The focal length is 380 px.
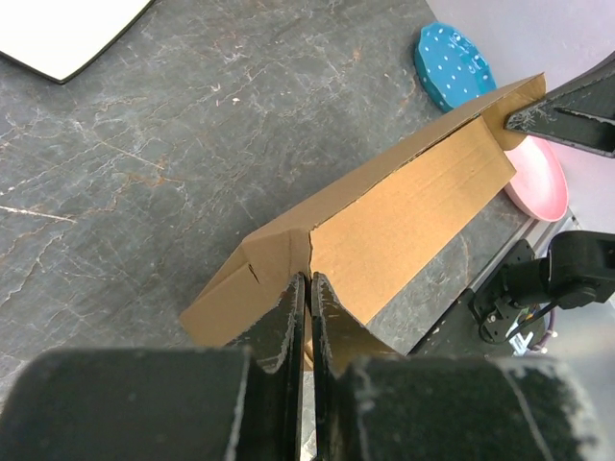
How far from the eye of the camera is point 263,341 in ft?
0.26

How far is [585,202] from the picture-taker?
2.367ft

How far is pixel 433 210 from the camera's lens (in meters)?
0.25

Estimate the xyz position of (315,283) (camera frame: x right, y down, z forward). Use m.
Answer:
(0.001, 0.018, 0.129)

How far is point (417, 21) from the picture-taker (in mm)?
667

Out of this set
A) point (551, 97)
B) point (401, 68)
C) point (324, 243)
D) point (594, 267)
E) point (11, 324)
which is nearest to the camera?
point (324, 243)

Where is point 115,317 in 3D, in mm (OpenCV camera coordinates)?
(-158, 69, 299)

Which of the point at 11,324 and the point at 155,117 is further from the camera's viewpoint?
the point at 155,117

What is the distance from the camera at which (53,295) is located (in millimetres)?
283

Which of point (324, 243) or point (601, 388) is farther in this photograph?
point (601, 388)

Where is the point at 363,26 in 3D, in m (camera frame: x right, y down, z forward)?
(0.079, -0.319, 0.581)

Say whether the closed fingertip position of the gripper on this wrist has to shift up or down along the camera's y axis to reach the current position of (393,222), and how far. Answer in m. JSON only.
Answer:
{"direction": "up", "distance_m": 0.024}

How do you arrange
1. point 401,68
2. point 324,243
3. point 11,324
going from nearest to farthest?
point 324,243 → point 11,324 → point 401,68

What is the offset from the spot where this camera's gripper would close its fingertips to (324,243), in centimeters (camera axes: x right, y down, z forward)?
(0.7, -1.3, 4.5)

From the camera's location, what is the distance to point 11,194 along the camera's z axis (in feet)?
0.94

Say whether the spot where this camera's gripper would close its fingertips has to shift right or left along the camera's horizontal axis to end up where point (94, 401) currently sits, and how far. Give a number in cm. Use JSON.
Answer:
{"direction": "left", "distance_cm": 1.6}

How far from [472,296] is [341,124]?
0.30m

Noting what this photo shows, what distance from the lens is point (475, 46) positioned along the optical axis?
690 mm

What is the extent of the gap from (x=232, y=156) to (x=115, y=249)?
5.87 inches

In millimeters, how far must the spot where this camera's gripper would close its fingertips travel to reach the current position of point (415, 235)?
106

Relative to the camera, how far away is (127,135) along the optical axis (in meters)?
0.35

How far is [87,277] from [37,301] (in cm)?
3.6

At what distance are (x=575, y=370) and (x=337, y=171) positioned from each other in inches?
19.51

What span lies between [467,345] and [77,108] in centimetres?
50.9

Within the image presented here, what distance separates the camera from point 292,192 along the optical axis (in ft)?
1.38

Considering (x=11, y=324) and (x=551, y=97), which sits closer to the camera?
(x=11, y=324)

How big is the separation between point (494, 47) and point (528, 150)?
20.1 cm
